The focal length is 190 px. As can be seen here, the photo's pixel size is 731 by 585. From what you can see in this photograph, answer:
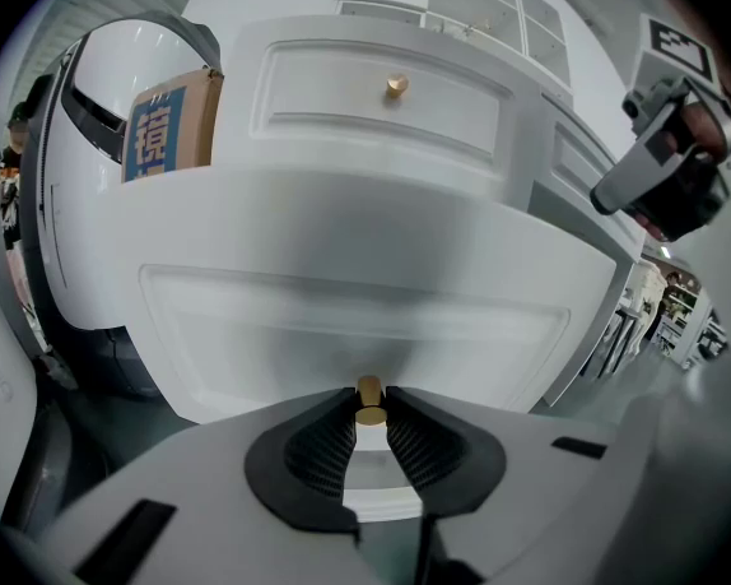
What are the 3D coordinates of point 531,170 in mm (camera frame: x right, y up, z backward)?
(208, 157, -173)

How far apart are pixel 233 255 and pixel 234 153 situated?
0.488 feet

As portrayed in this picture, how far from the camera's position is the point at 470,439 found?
5.2 centimetres

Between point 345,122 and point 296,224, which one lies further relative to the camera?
point 345,122

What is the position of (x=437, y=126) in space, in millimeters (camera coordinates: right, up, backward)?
(74, 175, -158)

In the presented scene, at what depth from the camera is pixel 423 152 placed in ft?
0.562

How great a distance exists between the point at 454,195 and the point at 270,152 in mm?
185

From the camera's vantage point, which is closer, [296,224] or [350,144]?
[296,224]

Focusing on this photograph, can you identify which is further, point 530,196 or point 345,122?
point 530,196

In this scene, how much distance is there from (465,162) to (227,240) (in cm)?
23.5

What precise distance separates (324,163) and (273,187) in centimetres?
10.7

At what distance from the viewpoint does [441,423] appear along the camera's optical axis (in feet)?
0.213

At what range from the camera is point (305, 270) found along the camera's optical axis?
0.355ft

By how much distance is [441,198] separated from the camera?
9.6 cm

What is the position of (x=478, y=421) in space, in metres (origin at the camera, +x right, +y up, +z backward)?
(0.045, -0.051, -0.061)

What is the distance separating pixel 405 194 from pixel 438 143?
5.46 inches

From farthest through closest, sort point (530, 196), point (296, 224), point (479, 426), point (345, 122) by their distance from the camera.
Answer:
point (530, 196), point (345, 122), point (296, 224), point (479, 426)

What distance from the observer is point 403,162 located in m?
0.175

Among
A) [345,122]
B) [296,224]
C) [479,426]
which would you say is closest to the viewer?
[479,426]

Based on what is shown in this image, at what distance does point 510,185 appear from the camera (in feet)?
0.598

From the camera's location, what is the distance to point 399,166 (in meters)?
0.176

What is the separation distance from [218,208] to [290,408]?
120 millimetres

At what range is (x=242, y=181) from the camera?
9.1 cm
